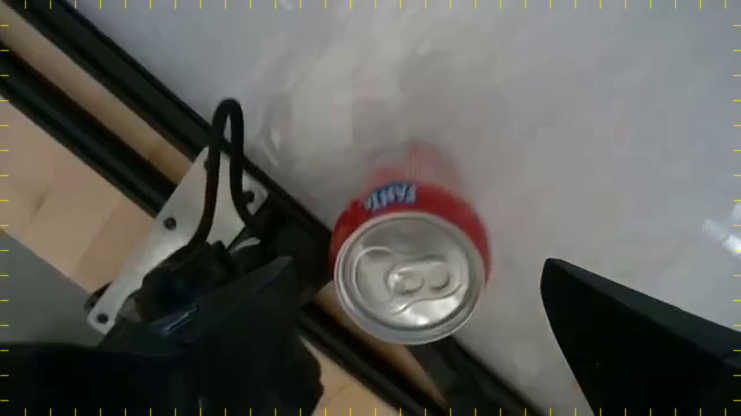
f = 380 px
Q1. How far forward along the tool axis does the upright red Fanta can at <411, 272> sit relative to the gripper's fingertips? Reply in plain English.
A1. The fingertips would come level with the upright red Fanta can at <411, 272> after a forward move of 3cm.

